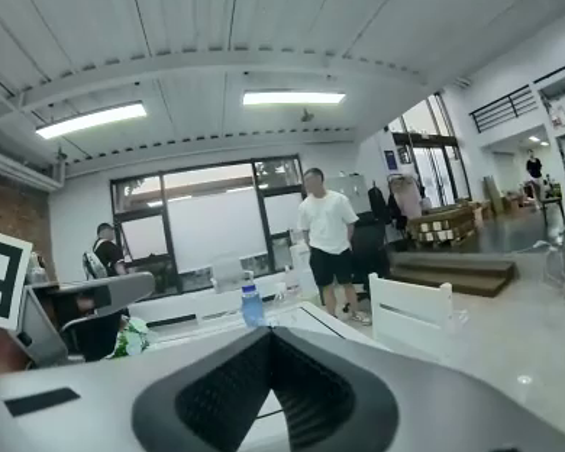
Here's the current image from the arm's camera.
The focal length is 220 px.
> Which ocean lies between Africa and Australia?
The Indian Ocean lies between Africa and Australia.
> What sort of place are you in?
An indoor workshop or office space
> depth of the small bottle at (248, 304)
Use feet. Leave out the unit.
2
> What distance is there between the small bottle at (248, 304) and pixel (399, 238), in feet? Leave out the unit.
15
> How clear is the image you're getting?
It is bright enough to see the room, but rather soft, with wide-angle distortion.
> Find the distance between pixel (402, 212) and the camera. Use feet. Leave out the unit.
14
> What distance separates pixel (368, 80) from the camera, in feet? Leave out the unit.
8
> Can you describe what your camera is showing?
Beyond the gripper is a white table with a blue bottle on it, a white chair beside it, and people standing in a large white-walled room with windows.
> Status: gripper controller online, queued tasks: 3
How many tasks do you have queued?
3 tasks
